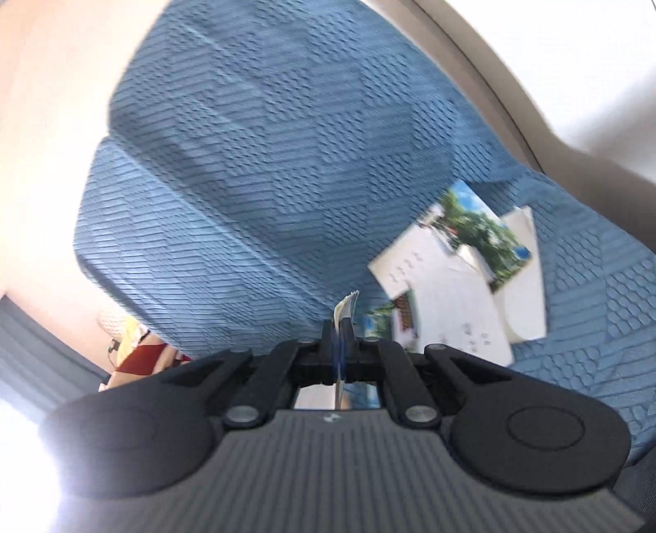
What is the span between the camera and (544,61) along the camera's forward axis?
0.218 meters

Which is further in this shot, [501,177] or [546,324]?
[501,177]

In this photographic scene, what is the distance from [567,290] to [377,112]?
11.08 inches

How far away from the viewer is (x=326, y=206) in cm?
39.2

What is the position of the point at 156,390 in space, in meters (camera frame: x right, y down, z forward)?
(-0.042, 0.032, 0.058)

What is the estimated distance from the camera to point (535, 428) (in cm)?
4.4

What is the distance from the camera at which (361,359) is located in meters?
0.093

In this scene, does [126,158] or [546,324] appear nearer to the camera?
[546,324]

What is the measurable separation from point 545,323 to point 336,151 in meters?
0.294

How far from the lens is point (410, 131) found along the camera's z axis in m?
0.347

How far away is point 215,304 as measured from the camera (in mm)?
493

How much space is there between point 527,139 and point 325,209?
1.144 feet

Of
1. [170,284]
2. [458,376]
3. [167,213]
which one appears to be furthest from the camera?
[170,284]

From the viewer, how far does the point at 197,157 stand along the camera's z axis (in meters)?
0.358

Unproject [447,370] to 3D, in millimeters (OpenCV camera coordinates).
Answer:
(30, 30, 73)

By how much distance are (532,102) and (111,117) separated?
59.8 centimetres

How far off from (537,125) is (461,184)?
163mm

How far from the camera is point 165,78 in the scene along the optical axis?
0.309 m

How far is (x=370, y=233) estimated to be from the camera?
41.8cm

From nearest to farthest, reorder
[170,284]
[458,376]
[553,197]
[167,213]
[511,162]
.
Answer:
[458,376], [553,197], [511,162], [167,213], [170,284]

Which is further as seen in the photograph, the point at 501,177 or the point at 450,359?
the point at 501,177

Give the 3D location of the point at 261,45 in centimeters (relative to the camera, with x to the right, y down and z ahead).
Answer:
(-8.8, -25.5, 29.6)

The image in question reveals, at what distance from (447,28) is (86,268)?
77.1 centimetres
